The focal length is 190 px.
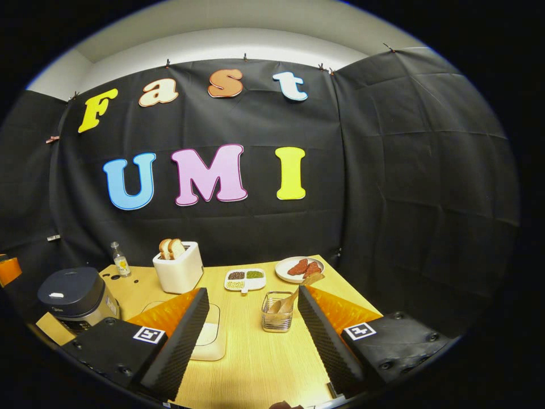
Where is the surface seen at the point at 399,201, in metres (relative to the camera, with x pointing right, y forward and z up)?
(0.647, 0.766, 0.019)

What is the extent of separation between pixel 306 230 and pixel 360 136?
726 millimetres

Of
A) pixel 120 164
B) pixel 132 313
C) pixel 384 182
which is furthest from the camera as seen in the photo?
pixel 384 182

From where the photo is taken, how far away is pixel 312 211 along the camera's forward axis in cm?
102.3

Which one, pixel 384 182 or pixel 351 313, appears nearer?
pixel 351 313

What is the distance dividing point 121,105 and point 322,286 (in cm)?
139.3

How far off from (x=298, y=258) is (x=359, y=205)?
1.707 ft

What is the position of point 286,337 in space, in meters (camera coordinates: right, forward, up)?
(0.048, 0.341, -0.371)

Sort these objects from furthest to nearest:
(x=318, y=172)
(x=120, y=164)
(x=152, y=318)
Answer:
1. (x=318, y=172)
2. (x=120, y=164)
3. (x=152, y=318)

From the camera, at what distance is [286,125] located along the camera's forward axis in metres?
0.936

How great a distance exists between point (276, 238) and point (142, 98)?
117.8 centimetres

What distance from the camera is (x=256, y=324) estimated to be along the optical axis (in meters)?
0.401

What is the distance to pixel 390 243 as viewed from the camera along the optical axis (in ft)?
2.634

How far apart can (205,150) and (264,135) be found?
31.7 cm

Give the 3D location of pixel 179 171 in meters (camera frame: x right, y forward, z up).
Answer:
(-0.436, 0.773, 0.179)

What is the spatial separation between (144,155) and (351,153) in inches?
45.83

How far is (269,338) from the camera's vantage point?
339 millimetres

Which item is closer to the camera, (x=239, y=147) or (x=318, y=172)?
(x=239, y=147)

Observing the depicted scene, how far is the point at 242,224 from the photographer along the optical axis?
0.897 metres

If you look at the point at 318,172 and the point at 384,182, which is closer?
the point at 384,182

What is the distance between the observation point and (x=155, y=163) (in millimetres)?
729

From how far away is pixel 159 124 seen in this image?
71.1 centimetres

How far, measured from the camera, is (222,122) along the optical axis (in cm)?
81.9
